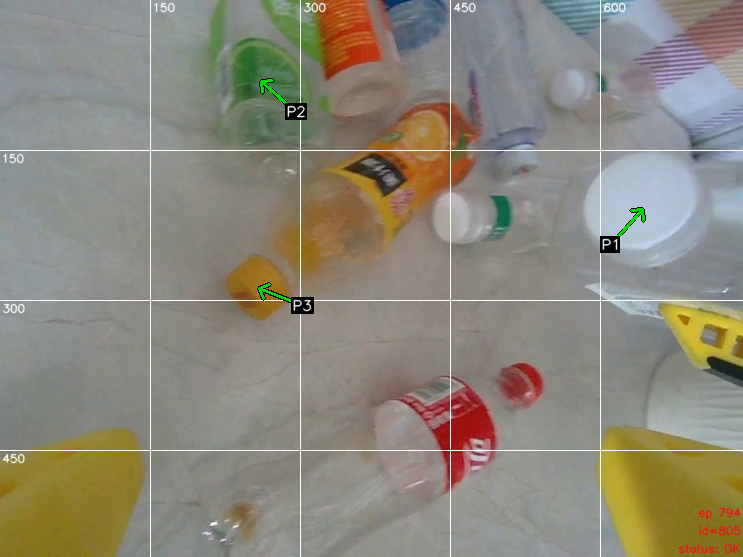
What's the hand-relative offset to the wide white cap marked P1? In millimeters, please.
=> 98 millimetres to the right, 25 millimetres up and 87 millimetres forward, relative to the hand.
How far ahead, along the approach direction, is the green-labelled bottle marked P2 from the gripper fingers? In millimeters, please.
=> 190 millimetres from the fingertips.
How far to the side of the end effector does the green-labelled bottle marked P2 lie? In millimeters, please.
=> That's 54 millimetres to the left.
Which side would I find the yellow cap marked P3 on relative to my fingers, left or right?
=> Pretty sure it's left.
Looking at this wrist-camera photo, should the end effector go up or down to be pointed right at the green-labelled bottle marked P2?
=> Up.
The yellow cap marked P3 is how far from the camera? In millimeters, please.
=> Roughly 222 millimetres from the viewpoint.
